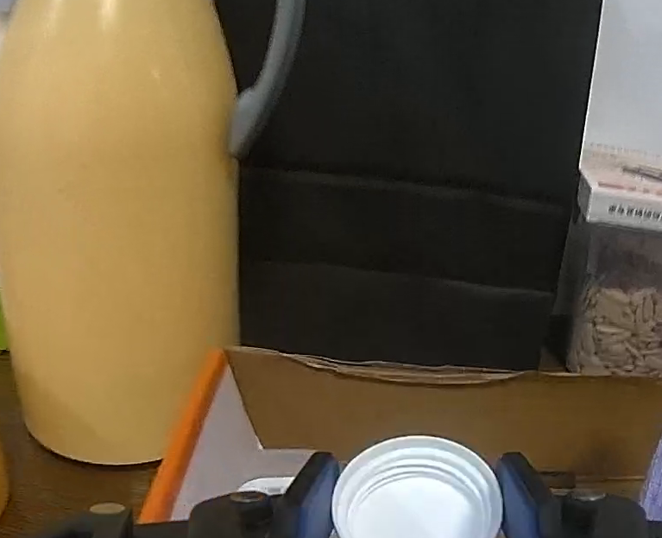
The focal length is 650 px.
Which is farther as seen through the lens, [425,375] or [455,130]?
[455,130]

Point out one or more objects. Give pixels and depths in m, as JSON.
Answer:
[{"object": "white plastic cup", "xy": [416, 503], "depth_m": 0.124}, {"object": "brown table", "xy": [19, 494], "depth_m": 0.302}, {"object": "yellow thermos jug", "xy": [112, 234], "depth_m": 0.289}, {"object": "open cardboard box", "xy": [458, 408], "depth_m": 0.315}, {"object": "black paper bag", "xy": [424, 122], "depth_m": 0.402}]

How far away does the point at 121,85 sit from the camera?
0.270 m

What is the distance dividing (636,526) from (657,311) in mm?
364

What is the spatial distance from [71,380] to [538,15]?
0.337 meters

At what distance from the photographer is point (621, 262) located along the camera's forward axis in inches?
15.61

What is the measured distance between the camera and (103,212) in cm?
28.4

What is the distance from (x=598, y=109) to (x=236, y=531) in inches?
19.29

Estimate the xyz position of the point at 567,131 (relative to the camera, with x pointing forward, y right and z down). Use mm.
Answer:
(379, 146, -88)

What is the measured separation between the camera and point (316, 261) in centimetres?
44.3

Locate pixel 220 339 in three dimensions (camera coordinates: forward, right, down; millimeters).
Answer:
(347, -61, 38)

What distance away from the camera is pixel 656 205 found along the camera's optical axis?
34.7 centimetres

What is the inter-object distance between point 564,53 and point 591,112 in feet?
0.473

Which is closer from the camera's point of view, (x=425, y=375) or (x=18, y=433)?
(x=425, y=375)

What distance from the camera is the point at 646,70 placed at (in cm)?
46.7

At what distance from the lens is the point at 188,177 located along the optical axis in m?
0.299

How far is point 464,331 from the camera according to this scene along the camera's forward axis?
43.7 cm

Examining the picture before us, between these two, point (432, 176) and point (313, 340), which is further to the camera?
point (313, 340)
